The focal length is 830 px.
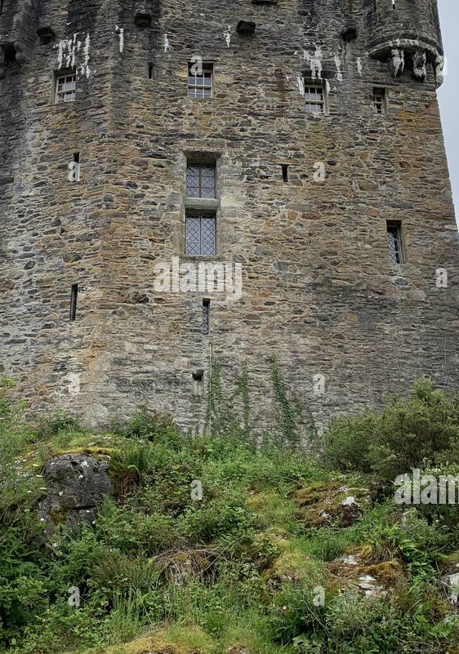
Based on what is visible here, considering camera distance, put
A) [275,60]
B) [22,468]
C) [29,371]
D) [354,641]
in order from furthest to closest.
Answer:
[275,60]
[29,371]
[22,468]
[354,641]

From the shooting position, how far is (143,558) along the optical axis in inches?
420

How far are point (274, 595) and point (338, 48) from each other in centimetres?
1466

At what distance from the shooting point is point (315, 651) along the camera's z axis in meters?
8.85

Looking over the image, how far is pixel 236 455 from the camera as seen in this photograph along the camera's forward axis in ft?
47.7

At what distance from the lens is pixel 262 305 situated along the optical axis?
17.6 meters

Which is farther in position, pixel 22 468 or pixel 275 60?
pixel 275 60

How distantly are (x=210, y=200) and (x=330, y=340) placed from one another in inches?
162

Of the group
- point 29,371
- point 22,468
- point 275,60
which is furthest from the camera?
point 275,60

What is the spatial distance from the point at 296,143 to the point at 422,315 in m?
4.93

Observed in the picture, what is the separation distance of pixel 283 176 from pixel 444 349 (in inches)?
208

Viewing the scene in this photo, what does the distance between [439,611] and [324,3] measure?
52.2 ft

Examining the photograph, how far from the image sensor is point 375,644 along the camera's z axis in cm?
891

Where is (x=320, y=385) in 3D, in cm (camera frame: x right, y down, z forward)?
(187, 121, 1713)

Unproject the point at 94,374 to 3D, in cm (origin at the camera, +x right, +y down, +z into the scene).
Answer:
(-268, 93, 1630)

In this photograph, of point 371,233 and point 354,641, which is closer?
point 354,641

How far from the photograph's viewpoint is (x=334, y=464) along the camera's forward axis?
531 inches

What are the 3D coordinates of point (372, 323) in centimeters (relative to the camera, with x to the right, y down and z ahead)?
(306, -7, 1791)

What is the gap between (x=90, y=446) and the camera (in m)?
13.2

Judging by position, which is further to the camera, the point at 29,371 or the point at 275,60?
the point at 275,60

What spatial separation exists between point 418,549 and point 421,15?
14.6 m

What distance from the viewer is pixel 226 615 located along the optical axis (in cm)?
946

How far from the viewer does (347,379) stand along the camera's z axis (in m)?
17.3
